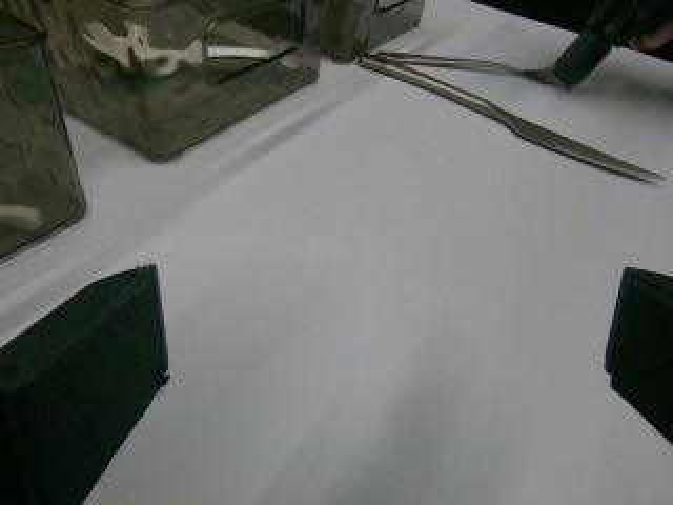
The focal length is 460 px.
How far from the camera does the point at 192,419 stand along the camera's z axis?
150 millimetres

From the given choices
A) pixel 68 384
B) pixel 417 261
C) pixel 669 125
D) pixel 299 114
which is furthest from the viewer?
pixel 669 125

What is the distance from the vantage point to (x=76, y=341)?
0.063 m

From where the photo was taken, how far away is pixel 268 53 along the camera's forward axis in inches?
10.66

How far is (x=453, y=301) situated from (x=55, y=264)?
166mm

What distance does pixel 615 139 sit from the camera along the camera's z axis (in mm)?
329

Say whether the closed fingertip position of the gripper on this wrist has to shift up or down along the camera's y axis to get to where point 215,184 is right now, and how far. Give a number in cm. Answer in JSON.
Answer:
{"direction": "up", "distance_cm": 4.2}

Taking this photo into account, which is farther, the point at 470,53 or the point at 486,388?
the point at 470,53

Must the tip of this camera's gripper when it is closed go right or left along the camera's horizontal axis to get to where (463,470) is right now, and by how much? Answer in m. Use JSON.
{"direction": "right", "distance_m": 0.030}

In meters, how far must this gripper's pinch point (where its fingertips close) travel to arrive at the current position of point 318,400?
0.067

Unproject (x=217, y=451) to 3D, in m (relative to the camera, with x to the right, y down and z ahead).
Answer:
(-0.037, 0.063, 0.144)

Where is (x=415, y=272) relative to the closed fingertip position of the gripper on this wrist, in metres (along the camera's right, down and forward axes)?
(0.025, 0.002, 0.096)

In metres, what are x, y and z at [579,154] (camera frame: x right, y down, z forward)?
(0.163, -0.065, 0.301)

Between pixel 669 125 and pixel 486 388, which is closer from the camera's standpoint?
pixel 486 388

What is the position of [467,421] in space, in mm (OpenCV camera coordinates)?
(47, 61, 162)

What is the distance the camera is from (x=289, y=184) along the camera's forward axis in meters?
0.241

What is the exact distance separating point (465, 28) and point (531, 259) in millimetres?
320

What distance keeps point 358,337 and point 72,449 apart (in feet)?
0.417

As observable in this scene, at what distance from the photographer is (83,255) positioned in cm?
19.1

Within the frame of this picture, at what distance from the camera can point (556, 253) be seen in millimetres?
232

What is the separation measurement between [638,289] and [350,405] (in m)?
0.107

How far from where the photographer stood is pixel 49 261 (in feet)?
0.610

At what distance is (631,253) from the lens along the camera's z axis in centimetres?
24.0

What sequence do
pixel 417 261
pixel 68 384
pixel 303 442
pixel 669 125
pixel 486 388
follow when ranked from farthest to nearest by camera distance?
pixel 669 125 > pixel 417 261 > pixel 486 388 > pixel 303 442 > pixel 68 384

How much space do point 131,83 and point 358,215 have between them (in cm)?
12.3

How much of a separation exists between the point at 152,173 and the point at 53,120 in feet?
0.199
